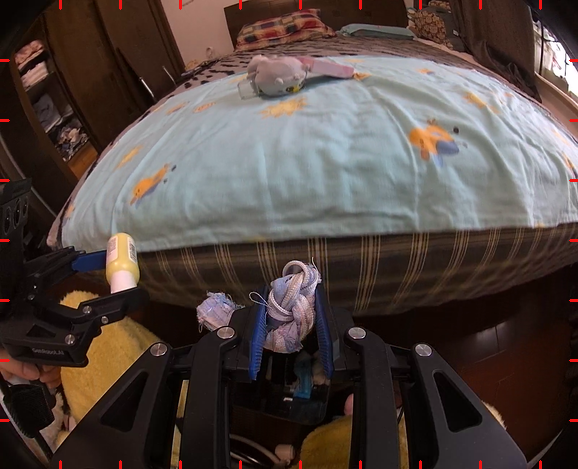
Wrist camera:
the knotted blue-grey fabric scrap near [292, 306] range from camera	11 cm.
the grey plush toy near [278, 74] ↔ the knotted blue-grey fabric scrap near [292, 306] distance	30 cm.
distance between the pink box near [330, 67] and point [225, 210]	28 cm.
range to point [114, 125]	94 cm.
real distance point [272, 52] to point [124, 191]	108 cm.
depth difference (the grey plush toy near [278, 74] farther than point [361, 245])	9 cm.
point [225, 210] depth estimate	17 cm.
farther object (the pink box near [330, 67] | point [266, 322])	The pink box near [330, 67].
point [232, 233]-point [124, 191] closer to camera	Point [232, 233].
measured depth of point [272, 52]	84 cm.
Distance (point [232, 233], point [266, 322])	9 cm.
